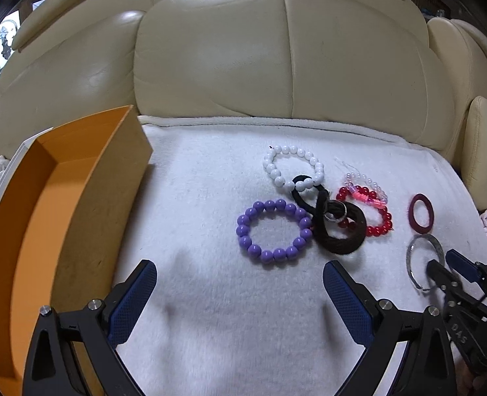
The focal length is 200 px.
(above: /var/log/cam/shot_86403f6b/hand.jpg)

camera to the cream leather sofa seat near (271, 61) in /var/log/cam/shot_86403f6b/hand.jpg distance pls 20.8 centimeters
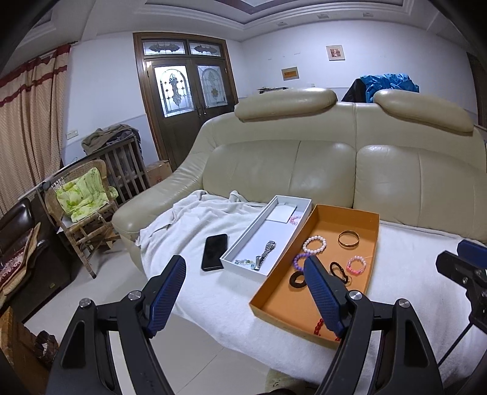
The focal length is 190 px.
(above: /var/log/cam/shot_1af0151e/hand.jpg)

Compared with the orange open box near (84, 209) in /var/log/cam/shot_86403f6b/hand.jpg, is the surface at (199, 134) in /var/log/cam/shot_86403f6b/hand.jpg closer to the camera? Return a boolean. False
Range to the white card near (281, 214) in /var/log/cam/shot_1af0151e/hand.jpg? 61.9 centimeters
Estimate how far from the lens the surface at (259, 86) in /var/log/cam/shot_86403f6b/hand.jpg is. 22.4 centimeters
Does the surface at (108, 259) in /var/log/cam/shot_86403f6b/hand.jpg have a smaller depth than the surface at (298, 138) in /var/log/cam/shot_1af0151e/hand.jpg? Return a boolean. True
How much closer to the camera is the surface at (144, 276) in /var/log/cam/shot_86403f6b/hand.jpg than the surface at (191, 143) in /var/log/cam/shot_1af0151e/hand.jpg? 302.2 centimeters
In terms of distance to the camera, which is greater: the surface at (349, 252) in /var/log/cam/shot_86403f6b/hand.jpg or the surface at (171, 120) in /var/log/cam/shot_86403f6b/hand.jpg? The surface at (171, 120) in /var/log/cam/shot_86403f6b/hand.jpg
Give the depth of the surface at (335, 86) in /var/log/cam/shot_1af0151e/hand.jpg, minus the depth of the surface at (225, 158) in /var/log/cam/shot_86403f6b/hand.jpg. 260.5 centimeters
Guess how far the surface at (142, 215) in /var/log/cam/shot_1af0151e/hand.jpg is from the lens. 73.7 centimeters
